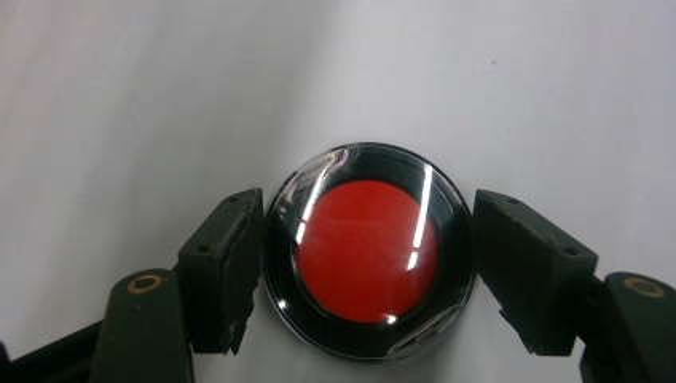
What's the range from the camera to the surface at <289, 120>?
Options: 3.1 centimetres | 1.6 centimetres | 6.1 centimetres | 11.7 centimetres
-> 11.7 centimetres
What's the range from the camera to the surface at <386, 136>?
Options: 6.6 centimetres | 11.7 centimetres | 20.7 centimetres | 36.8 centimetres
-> 11.7 centimetres
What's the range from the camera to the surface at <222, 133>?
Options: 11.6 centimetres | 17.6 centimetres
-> 11.6 centimetres
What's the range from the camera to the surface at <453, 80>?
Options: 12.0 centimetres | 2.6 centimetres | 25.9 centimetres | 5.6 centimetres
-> 12.0 centimetres
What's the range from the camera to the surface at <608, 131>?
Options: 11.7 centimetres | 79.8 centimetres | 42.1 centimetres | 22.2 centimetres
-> 11.7 centimetres
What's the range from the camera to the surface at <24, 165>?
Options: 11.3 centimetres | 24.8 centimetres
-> 11.3 centimetres
